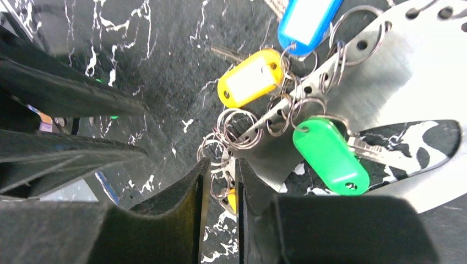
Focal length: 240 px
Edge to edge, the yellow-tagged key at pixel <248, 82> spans 2.3 centimeters.
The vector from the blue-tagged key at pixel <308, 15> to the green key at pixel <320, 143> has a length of 6.1 centimeters.
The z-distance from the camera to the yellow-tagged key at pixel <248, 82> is 13.8 centimeters.
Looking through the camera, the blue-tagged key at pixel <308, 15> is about 10.9 centimeters away.
